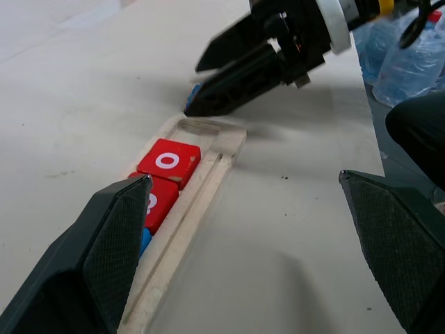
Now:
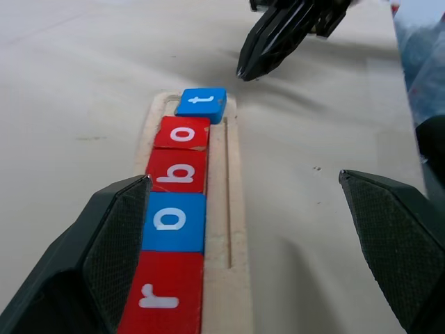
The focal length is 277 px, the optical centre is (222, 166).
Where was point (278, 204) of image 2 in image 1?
[258, 223]
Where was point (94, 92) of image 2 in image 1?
[66, 129]
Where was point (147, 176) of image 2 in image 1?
on the gripper
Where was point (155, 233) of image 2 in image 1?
hidden
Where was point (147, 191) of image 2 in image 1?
on the gripper
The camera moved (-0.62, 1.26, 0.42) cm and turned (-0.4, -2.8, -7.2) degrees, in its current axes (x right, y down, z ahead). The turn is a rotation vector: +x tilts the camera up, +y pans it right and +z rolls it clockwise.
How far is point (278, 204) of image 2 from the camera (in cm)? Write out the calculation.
Match in image 1: (258, 223)
Lens distortion: small
With the camera's turn undone = (258, 223) rotated by (0.4, 2.8, 7.2) degrees = (264, 226)
Shift in y = 226 - 204 = 22 px
Pixels from centre = 226 - 166 = 60 px
Depth = (focal length × move down - pixels from centre × move ahead) / shift = (277 × 1.26 - 60 × 0.42) / 22 = (349.02 - 25.2) / 22 = 323.82 / 22 = 14.7 cm
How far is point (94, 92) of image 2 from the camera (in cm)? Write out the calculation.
Match in image 1: (66, 129)
Lens distortion: small
With the camera's turn undone = (66, 129) rotated by (0.4, 2.8, 7.2) degrees = (89, 110)
Shift in y = 110 - 92 = 18 px
Pixels from centre = 110 - 166 = -56 px
Depth = (focal length × move down - pixels from centre × move ahead) / shift = (277 × 1.26 - (-56) × 0.42) / 18 = (349.02 - (-23.52)) / 18 = 372.54 / 18 = 20.7 cm
